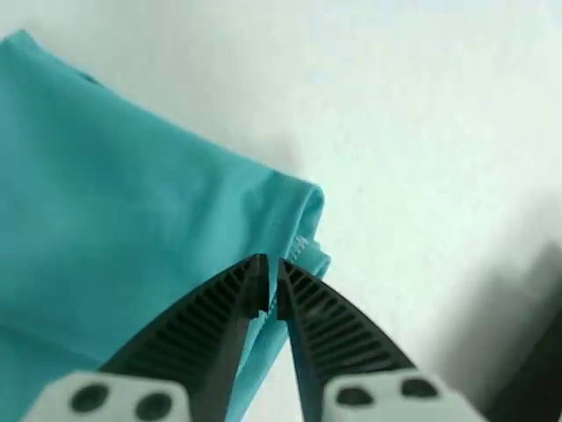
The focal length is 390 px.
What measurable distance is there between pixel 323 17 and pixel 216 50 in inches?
2.29

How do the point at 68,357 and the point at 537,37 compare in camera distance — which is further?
the point at 537,37

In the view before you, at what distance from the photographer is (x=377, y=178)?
21.0 centimetres

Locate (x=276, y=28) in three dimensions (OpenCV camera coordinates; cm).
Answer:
(-0.7, -9.3, 20.3)

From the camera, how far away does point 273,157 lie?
0.203 meters

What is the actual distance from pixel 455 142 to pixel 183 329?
178mm

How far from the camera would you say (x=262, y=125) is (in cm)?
20.2

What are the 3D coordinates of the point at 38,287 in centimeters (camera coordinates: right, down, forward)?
(-11.2, 3.4, 17.7)

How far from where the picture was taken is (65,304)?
0.583ft

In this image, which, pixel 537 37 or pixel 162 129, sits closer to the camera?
pixel 162 129

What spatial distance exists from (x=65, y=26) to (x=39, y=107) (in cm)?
4.4

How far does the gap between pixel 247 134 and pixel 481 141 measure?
12.7cm

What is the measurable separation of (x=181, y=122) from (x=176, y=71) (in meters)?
0.025

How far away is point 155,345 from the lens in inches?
3.52

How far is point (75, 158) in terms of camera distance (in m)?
0.179

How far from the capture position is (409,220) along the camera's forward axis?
0.695ft

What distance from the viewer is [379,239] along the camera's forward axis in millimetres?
210

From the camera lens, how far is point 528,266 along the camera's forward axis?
220 mm

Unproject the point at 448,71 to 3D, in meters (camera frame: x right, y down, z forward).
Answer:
(0.086, -0.075, 0.215)

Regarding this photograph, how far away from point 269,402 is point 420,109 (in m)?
0.172
